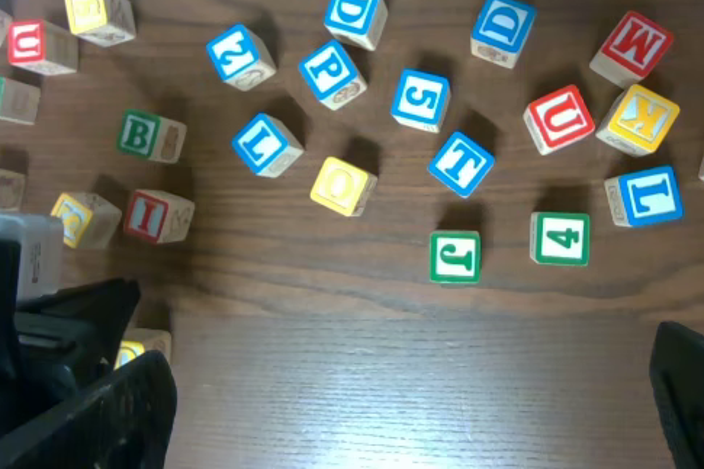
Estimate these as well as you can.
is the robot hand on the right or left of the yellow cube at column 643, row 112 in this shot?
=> left
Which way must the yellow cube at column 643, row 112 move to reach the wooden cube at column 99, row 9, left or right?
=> left
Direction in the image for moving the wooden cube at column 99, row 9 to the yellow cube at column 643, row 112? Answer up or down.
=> down
